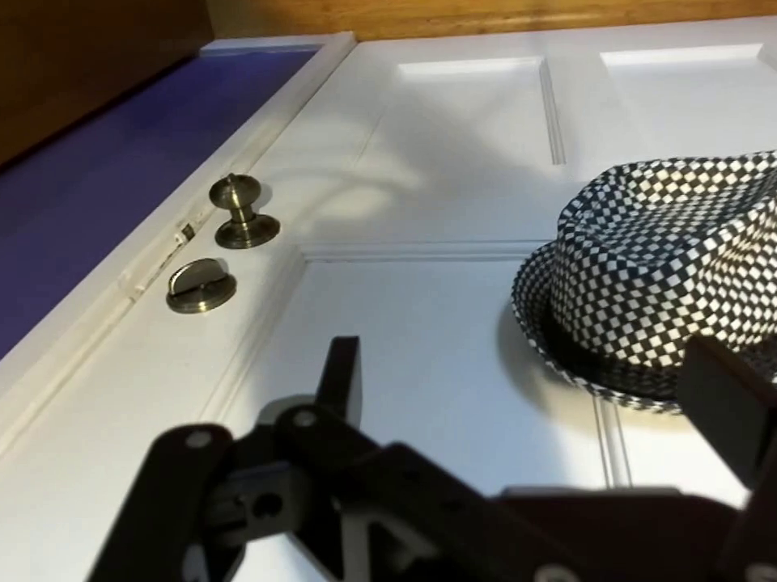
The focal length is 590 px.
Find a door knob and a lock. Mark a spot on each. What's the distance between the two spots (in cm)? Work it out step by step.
Door knob: pixel (240, 210), depth ≈ 61.6 cm
Lock: pixel (201, 288), depth ≈ 54.1 cm
Gap across the image ≈ 8.3 cm
Depth gap = 61.6 - 54.1 = 7.5 cm
Straight-line distance = sqrt(gap across the image^2 + depth gap^2) = sqrt(8.3^2 + 7.5^2) = 11.2 cm
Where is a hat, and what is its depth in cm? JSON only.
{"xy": [688, 258], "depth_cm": 35.9}
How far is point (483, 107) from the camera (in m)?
0.967
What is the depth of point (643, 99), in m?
0.932
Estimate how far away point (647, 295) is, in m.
0.370
